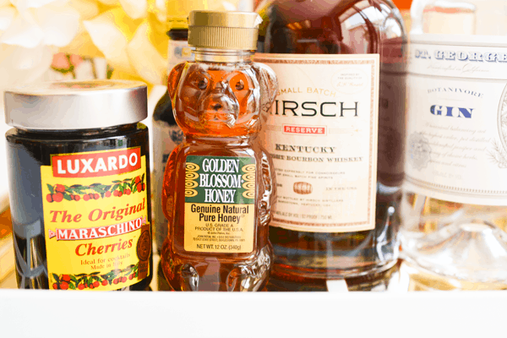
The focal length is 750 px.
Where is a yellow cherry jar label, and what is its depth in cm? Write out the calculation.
Pixel: (96, 220)
Edges: (95, 289), (96, 152)
Apparent size = √((96 - 95)² + (289 - 152)²) = 137 px
True size ≈ 7.5 cm
Depth = focal length × true size / apparent size = 750 × 7.5 / 137 = 41.1 cm
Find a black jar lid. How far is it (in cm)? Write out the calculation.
Pixel: (75, 104)
Edges: (6, 107), (146, 100)
Apparent size = √((146 - 6)² + (107 - 100)²) = 140 px
True size ≈ 7.5 cm
Depth = focal length × true size / apparent size = 750 × 7.5 / 140 = 40.2 cm
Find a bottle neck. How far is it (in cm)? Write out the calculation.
Pixel: (222, 56)
Edges: (194, 53), (251, 57)
Apparent size = √((251 - 194)² + (57 - 53)²) = 57 px
True size ≈ 3.2 cm
Depth = focal length × true size / apparent size = 750 × 3.2 / 57 = 42.1 cm
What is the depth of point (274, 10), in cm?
46.1
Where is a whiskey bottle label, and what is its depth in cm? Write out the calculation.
Pixel: (324, 140)
Edges: (323, 56), (326, 231)
Apparent size = √((326 - 323)² + (231 - 56)²) = 175 px
True size ≈ 10.6 cm
Depth = focal length × true size / apparent size = 750 × 10.6 / 175 = 45.4 cm
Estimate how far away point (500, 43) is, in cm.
43.8
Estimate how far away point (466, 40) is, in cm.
44.5
